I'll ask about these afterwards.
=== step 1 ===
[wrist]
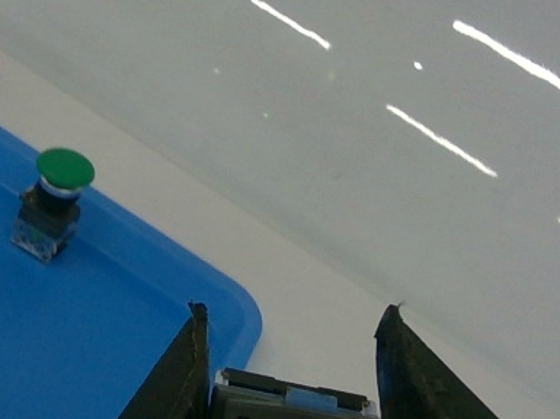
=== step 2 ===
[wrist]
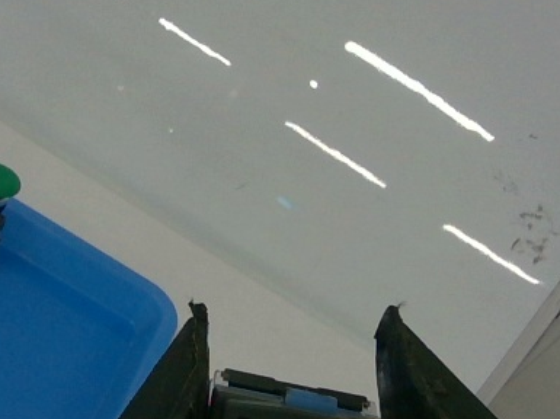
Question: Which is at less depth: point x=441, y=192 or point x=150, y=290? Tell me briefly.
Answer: Weighing point x=441, y=192 against point x=150, y=290 for camera distance, the nearer is point x=150, y=290.

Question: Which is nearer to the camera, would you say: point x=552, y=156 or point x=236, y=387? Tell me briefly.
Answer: Comparing point x=552, y=156 with point x=236, y=387, the nearer to the camera is point x=236, y=387.

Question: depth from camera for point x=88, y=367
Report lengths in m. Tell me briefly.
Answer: Point x=88, y=367 is at a depth of 0.407 m.

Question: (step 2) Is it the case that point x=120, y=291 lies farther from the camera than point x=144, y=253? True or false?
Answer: False

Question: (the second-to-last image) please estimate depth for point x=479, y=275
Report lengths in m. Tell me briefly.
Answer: Point x=479, y=275 is at a depth of 0.590 m.

